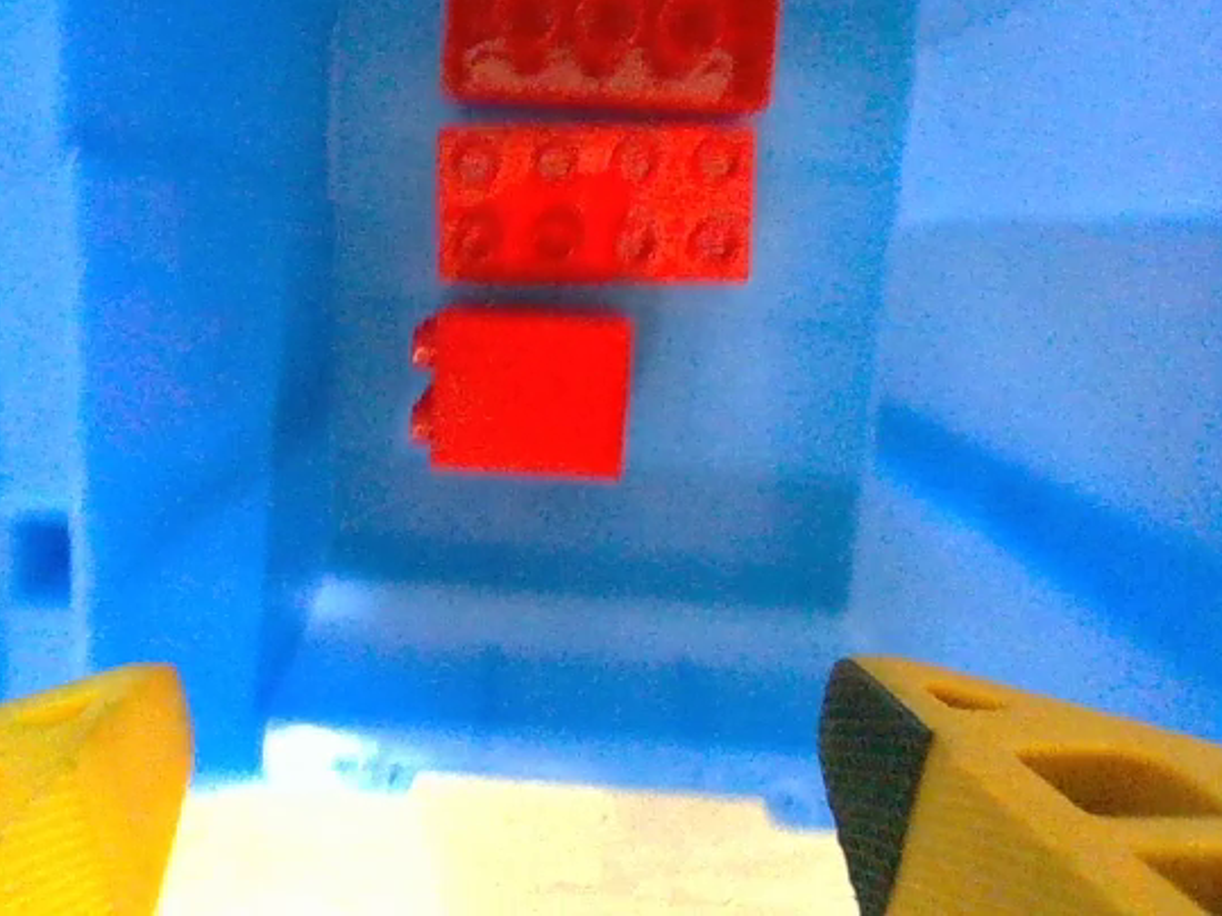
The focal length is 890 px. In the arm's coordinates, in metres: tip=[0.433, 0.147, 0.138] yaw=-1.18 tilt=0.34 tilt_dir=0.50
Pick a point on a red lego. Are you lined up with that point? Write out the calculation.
Red lego: pixel (565, 19)
Spot straight below the gripper: (523, 464)
Gap right in the picture ≈ 0.009 m
Gap up in the picture ≈ 0.093 m
Picture right, in the arm's axes = (cos(yaw), sin(yaw)) = (cos(-1.18), sin(-1.18)) = (0.381, -0.925)
Picture up, in the arm's axes = (-sin(yaw), cos(yaw)) = (0.925, 0.381)
Move = gap right × picture right + gap up × picture up = 0.009 × (0.381, -0.925) + 0.093 × (0.925, 0.381) = (0.089, 0.027) m
New position = tip + move = (0.433, 0.147) + (0.089, 0.027) = (0.522, 0.174) m
Distance to move = √(0.089² + 0.027²) = 0.093 m
Lined up (within 0.02 m)? 0.093 ≥ 0.02, so no
